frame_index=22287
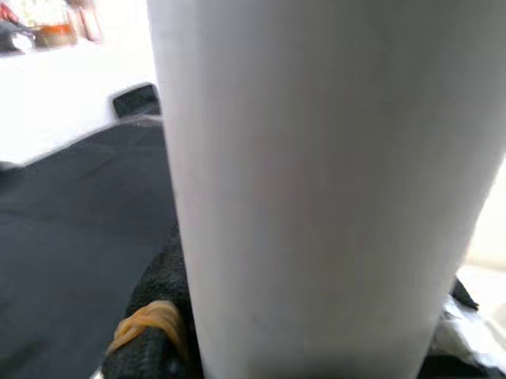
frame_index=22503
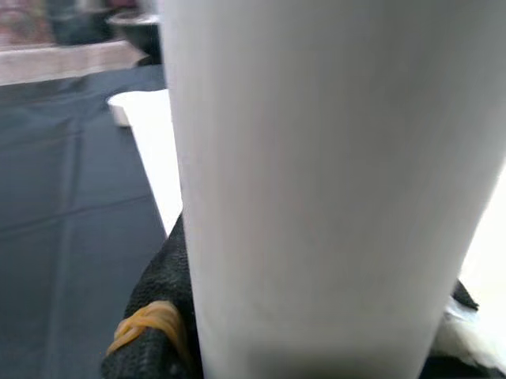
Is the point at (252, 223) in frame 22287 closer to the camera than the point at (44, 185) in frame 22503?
yes

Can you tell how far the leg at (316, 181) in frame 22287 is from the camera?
1.8 in

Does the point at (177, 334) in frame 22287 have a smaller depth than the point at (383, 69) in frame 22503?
no

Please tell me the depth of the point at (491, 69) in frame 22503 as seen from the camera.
1.6 in

